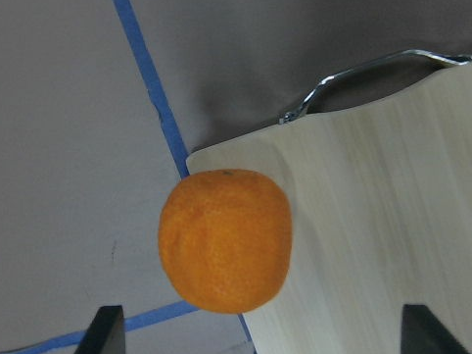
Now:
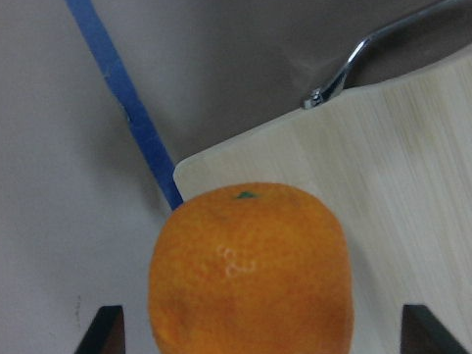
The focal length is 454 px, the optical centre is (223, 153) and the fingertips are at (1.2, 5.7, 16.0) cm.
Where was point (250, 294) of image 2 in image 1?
[216, 227]
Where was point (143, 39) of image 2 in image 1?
[175, 68]
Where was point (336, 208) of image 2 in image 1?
[296, 196]
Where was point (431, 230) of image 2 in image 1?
[364, 220]
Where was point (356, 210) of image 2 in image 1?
[310, 199]
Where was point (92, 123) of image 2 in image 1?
[136, 121]
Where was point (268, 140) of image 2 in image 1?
[252, 144]
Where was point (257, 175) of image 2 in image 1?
[242, 165]
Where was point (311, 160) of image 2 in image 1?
[280, 160]
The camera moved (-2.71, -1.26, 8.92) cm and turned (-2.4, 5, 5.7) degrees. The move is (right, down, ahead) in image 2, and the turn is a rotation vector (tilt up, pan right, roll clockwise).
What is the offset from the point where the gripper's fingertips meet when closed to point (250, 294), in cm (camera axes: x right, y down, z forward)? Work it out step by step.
Same point in image 1: (216, 227)
Lens distortion: small
Without the rotation = (216, 227) rotated by (2.4, -5, -5.7) degrees = (183, 210)
Shift in y = 210 − 294 = -84 px
Pixels from centre = 210 − 153 = 57 px
Depth = (focal length × move down − pixels from centre × move ahead) / shift = (454 × (-1.26) − 57 × 8.92) / (-84) = (-572.04 − 508.44) / (-84) = -1080.48 / (-84) = 12.9 cm
Right of the camera = (x − centre x) × depth / focal length = (250 − 223) × 12.9 / 454 = 0.8 cm
Down from the camera = (y − centre y) × depth / focal length = (294 − 153) × 12.9 / 454 = 4.0 cm
From the fingertips = (right, down, depth) − fingertips = (0.8, 4.0, 12.9) − (1.2, 5.7, 16.0) = (-0.4, -1.7, -3.1) cm
Would the fingertips close on that exact spot? no
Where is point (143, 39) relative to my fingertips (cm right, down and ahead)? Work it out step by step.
Same point in image 1: (175, 68)
Lens distortion: small
Without the rotation = (175, 68) rotated by (2.4, -5, -5.7) degrees = (125, 54)
Shift in x = 125 − 143 = -18 px
Pixels from centre = 125 − 223 = -98 px
Depth = (focal length × move right − pixels from centre × move ahead) / shift = (454 × (-2.71) − (-98) × 8.92) / (-18) = (-1230.34 − (-874.16)) / (-18) = -356.18 / (-18) = 19.8 cm
Right of the camera = (x − centre x) × depth / focal length = (143 − 223) × 19.8 / 454 = -3.5 cm
Down from the camera = (y − centre y) × depth / focal length = (39 − 153) × 19.8 / 454 = -5.0 cm
From the fingertips = (right, down, depth) − fingertips = (-3.5, -5.0, 19.8) − (1.2, 5.7, 16.0) = (-4.7, -10.7, 3.8) cm
Would the fingertips close on that exact spot? no
